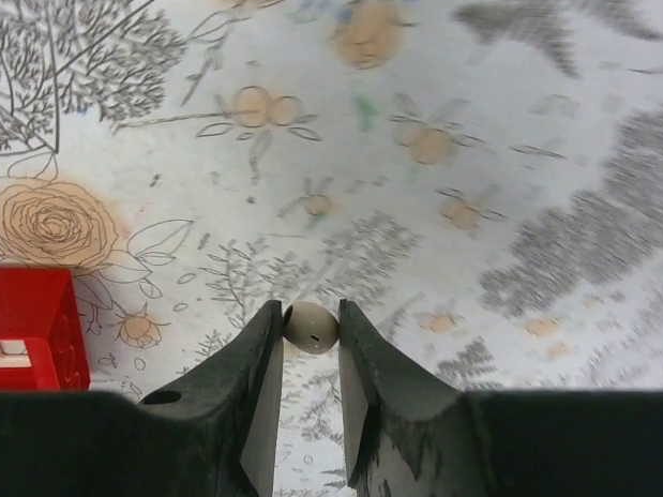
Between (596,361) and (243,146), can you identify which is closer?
(243,146)

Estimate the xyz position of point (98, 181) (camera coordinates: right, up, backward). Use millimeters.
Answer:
(-73, 21, -142)

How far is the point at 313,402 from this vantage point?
0.241 meters

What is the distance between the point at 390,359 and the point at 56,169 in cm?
11.4

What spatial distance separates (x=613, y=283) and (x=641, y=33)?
12.0 centimetres

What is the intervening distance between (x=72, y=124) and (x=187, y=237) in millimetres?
51

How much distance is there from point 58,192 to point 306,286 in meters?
0.094

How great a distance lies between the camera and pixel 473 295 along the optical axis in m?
0.211

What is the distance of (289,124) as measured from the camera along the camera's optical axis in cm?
14.3

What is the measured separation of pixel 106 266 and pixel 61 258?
15mm

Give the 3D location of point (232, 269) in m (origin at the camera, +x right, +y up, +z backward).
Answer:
(-0.038, -0.008, -0.174)

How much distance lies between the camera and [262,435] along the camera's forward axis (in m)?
0.084

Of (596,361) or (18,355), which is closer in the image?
(18,355)

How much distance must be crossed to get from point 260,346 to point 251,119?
72 millimetres

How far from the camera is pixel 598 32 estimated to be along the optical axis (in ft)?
0.470

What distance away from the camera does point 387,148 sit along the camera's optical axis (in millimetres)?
155

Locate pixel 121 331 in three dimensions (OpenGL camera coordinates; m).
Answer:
(-0.085, -0.034, -0.183)

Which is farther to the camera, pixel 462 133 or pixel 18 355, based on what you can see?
pixel 18 355

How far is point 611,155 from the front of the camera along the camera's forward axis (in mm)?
175

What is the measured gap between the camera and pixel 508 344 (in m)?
0.241

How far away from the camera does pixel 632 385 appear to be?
11.64 inches

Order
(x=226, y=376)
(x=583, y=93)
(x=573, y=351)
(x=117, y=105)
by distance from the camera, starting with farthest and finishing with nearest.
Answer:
(x=573, y=351) > (x=583, y=93) > (x=117, y=105) > (x=226, y=376)

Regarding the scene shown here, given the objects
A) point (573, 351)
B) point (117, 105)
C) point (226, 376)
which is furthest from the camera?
point (573, 351)
